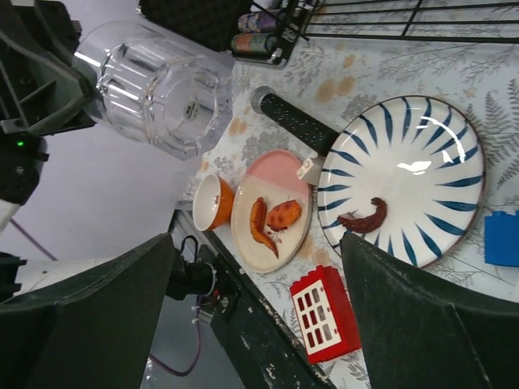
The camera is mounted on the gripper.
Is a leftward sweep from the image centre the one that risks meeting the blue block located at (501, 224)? no
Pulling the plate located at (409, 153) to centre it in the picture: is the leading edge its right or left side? left
